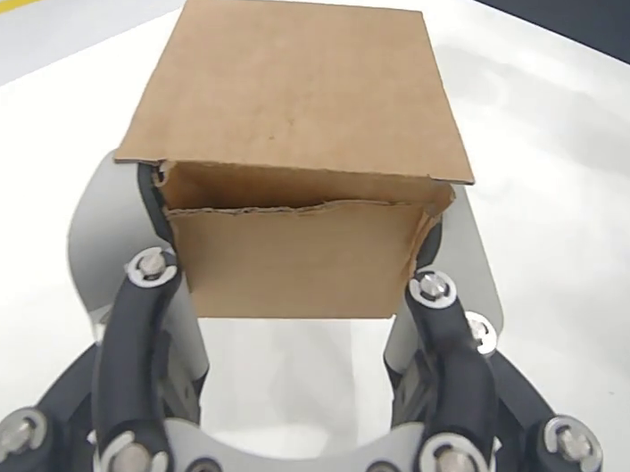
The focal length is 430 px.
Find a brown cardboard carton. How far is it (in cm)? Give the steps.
Pixel: (302, 133)
Opposite edges: (116, 154), (468, 163)
Size in the image = sqrt((468 - 116)^2 + (163 - 154)^2) = 352 px
Actual size ≈ 8.5 cm
Depth = focal length * actual size / size in the image = 430 * 8.5 / 352 = 10.4 cm
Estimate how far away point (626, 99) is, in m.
0.430
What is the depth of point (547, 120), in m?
0.395
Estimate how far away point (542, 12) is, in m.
1.000
